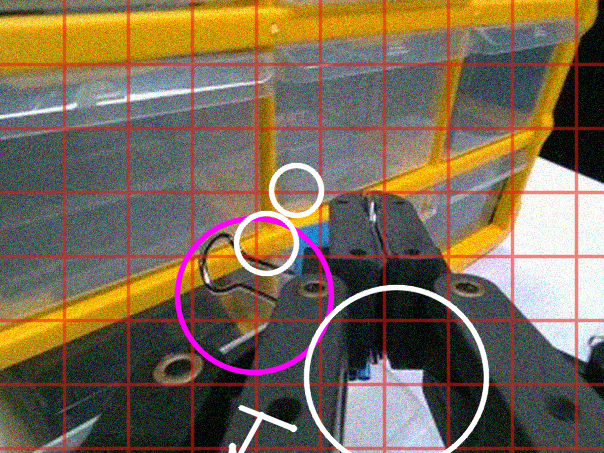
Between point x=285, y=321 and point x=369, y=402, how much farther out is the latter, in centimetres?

18.6

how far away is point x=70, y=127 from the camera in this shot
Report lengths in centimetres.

12.2

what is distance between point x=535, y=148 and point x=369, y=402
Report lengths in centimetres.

23.7

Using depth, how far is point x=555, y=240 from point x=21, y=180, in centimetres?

43.5

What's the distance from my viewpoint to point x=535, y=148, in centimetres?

31.6

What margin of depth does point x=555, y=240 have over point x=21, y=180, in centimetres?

26.5

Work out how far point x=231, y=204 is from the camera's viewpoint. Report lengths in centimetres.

18.0

